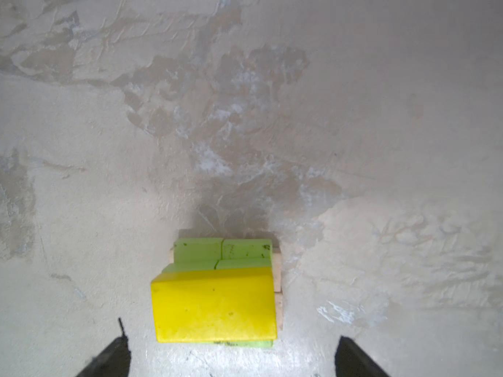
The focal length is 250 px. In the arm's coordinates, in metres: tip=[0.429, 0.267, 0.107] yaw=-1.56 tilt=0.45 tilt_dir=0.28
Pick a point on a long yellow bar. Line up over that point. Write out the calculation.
Long yellow bar: at (214, 306)
Spot straight below the gripper: (236, 326)
Offset right in the picture ≈ -0.010 m
Offset up in the picture ≈ 0.009 m
Picture right, in the arm's axes = (cos(yaw), sin(yaw)) = (cos(-1.56), sin(-1.56)) = (0.011, -1.000)
Picture up, in the arm's axes = (-sin(yaw), cos(yaw)) = (1.000, 0.011)
Move = offset right * picture right + offset up * picture up = -0.010 * (0.011, -1.000) + 0.009 * (1.000, 0.011) = (0.009, 0.010) m
Goal = tip + move = (0.429, 0.267) + (0.009, 0.010) = (0.438, 0.277) m
Distance to move = sqrt(0.009^2 + 0.010^2) = 0.013 m
Lined up already (within 0.02 m)? 0.013 < 0.02, so yes
